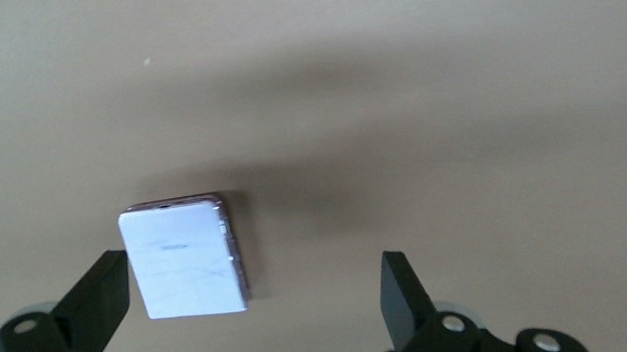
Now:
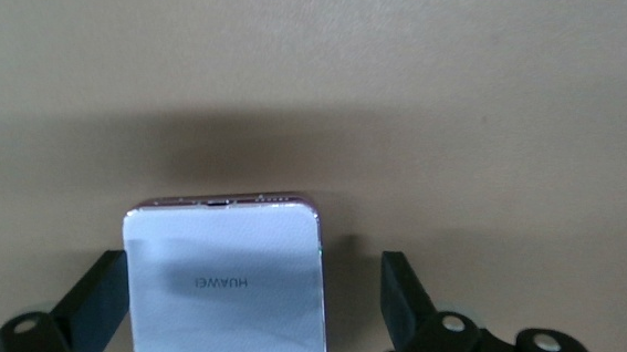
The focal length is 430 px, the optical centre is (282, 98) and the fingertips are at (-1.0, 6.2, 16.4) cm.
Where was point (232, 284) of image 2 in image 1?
[180, 247]
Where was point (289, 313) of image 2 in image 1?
[212, 259]
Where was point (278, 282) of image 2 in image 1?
[203, 244]
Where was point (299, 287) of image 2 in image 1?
[214, 245]
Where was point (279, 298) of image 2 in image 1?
[205, 252]
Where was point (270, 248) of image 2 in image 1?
[195, 227]
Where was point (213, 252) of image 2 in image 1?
[167, 232]
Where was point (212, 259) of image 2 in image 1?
[167, 235]
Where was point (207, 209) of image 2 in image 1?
[160, 210]
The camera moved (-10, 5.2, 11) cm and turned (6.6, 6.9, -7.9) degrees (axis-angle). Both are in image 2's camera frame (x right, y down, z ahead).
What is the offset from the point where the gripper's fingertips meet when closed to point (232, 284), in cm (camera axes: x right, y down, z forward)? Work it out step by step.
In image 1: (180, 247)
Lens distortion: small
With the camera's turn undone = (180, 247) rotated by (-6.6, -6.9, 7.9) degrees = (92, 292)
Disparity in x = 92 − 232 = -140 px
Pixels from centre = 92 − 282 = -190 px
Depth = (focal length × move right − pixels from centre × move ahead) ÷ disparity = (430 × (-10) − (-190) × 11) ÷ (-140) = (-4300 − (-2090)) ÷ (-140) = -2210 ÷ (-140) = 15.8 cm
Right of the camera = (x − centre x) × depth ÷ focal length = (232 − 282) × 15.8 ÷ 430 = -1.8 cm
Down from the camera = (y − centre y) × depth ÷ focal length = (284 − 98) × 15.8 ÷ 430 = 6.8 cm
Offset = (right, down, depth) − fingertips = (-1.8, 6.8, 15.8) − (-1.0, 6.2, 16.4) = (-0.8, 0.6, -0.6) cm
Between the fingers? yes
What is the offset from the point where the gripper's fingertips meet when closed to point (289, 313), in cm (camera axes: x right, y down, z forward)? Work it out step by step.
In image 1: (212, 259)
Lens distortion: small
With the camera's turn undone = (212, 259) rotated by (-6.6, -6.9, 7.9) degrees = (125, 308)
Disparity in x = 125 − 289 = -164 px
Pixels from centre = 125 − 282 = -157 px
Depth = (focal length × move right − pixels from centre × move ahead) ÷ disparity = (430 × (-10) − (-157) × 11) ÷ (-164) = (-4300 − (-1727)) ÷ (-164) = -2573 ÷ (-164) = 15.7 cm
Right of the camera = (x − centre x) × depth ÷ focal length = (289 − 282) × 15.7 ÷ 430 = 0.3 cm
Down from the camera = (y − centre y) × depth ÷ focal length = (313 − 98) × 15.7 ÷ 430 = 7.8 cm
Offset = (right, down, depth) − fingertips = (0.3, 7.8, 15.7) − (-1.0, 6.2, 16.4) = (1.3, 1.6, -0.7) cm
Between the fingers? maybe
